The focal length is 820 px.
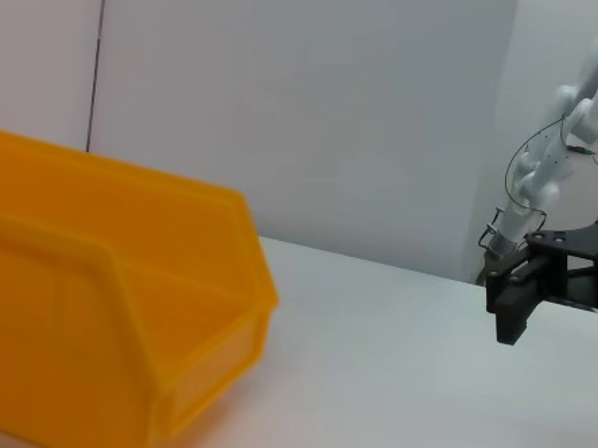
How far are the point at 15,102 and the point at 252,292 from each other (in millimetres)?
330

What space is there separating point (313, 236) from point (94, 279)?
1.586 feet

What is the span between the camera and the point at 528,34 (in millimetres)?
2283

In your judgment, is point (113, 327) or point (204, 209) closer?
point (113, 327)

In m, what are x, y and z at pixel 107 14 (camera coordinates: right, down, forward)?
(-0.190, -0.209, 0.820)

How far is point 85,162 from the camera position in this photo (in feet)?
1.71

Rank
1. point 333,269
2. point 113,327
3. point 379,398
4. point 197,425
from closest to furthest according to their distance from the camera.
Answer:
point 113,327 < point 197,425 < point 379,398 < point 333,269

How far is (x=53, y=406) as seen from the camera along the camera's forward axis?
1.348 ft

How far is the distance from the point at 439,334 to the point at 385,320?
0.145 feet

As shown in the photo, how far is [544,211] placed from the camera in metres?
1.98

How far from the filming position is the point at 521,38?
2288 mm

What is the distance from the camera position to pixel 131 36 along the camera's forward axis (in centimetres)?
82.3

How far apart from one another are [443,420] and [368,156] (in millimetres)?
357

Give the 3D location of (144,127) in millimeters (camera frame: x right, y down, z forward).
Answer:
(-158, -100, 844)

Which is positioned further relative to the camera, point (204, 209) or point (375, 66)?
point (375, 66)

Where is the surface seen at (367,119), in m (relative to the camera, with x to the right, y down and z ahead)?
(0.068, -0.105, 0.813)

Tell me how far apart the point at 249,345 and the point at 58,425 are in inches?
4.71

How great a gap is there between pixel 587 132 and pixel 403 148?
3.845 feet

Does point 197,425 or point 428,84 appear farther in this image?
point 428,84

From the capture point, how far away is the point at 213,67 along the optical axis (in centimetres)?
82.0

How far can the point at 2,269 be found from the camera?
398 mm

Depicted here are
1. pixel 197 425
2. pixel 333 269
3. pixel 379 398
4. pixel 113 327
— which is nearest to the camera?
pixel 113 327

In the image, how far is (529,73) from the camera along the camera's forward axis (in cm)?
232.0
